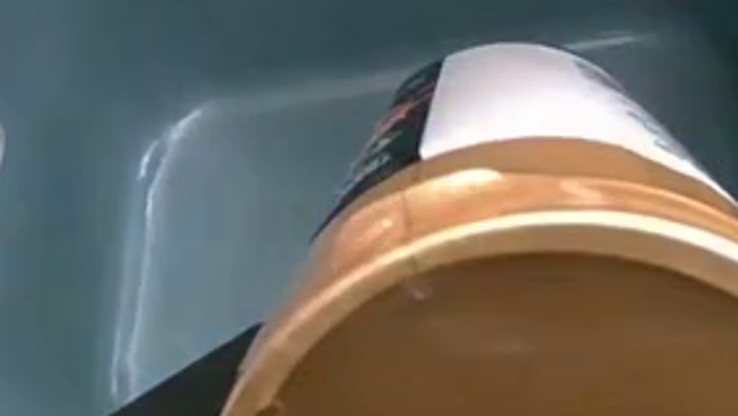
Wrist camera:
- What's the camera depth reading for the spot at <713, 56>? Give it in centimeters. Round it.
- 23cm
- What's the camera depth reading for the spot at <124, 312>? Give it in centimeters. Round it.
- 26cm
- What's the camera depth reading for the spot at <456, 168>? Give it in centimeters. Round it.
- 8cm
- What's the camera depth reading for the spot at <142, 344>? Give it in centimeters. Round it.
- 26cm
- What's the camera depth reading for the spot at <19, 359>? Give it in centimeters. Round it.
- 22cm
- What's the camera depth reading for the spot at <294, 218>? Give it in centimeters. Round it.
- 26cm
- Range to the spot at <720, 265>? Give it in centimeters. Round it.
- 7cm
